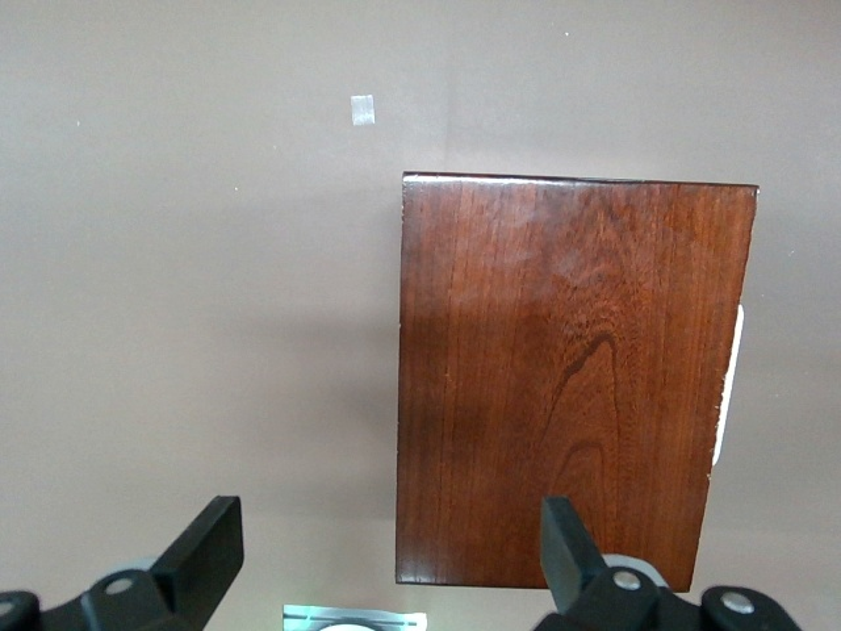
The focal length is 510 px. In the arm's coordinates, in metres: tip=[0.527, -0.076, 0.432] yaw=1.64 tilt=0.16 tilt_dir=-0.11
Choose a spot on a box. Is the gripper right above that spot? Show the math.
Box: at (572, 381)
Where the gripper would land: (418, 329)
Error right in the image ≈ 0.118 m
Error up in the image ≈ -0.044 m
Image right, in the arm's axes = (cos(yaw), sin(yaw)) = (cos(1.64), sin(1.64)) = (-0.069, 0.998)
Image up, in the arm's axes = (-sin(yaw), cos(yaw)) = (-0.998, -0.069)
Move = error right · image right + error up · image up = 0.118 · (-0.069, 0.998) + (-0.044) · (-0.998, -0.069) = (0.036, 0.121) m
Target = tip + move = (0.527, -0.076) + (0.036, 0.121) = (0.563, 0.045) m
Length of the move = √(0.036² + 0.121²) = 0.126 m
Lined up (within 0.02 m)? 0.126 ≥ 0.02, so no
